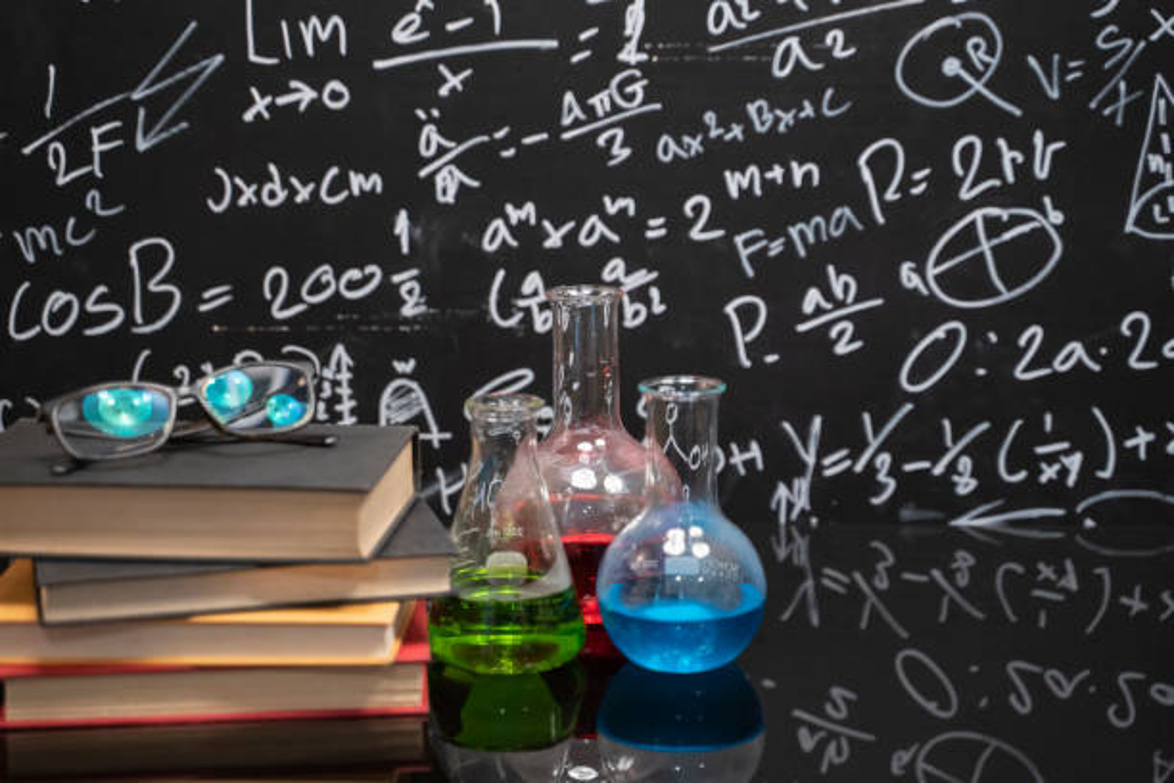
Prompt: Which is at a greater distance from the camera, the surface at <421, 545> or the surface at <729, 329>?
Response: The surface at <729, 329>.

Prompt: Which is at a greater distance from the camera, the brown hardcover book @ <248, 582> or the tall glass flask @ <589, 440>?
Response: The tall glass flask.

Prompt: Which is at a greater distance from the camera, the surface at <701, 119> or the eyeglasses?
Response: The surface at <701, 119>.

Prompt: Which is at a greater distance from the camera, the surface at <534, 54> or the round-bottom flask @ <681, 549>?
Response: The surface at <534, 54>.

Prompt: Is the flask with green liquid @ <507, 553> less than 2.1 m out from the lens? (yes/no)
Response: Yes.

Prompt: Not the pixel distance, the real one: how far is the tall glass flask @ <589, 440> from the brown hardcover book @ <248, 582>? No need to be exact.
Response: 0.24 m.

